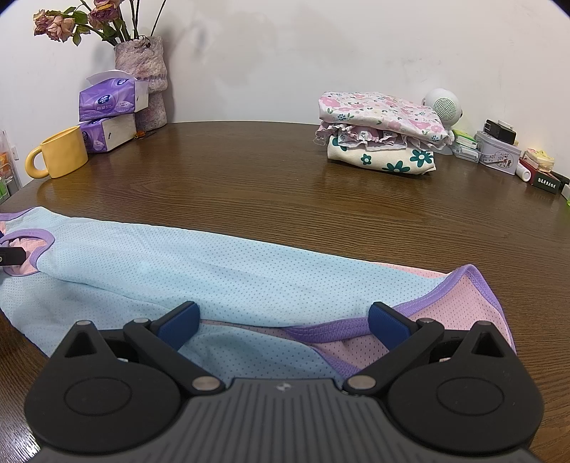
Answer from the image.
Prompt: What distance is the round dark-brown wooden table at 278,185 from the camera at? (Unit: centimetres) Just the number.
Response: 29.8

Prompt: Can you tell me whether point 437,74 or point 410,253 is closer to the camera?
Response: point 410,253

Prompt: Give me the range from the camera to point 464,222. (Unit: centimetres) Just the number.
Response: 24.9

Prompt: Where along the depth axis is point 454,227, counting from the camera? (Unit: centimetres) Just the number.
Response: 24.0

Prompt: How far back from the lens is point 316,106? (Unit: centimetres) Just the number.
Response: 53.3

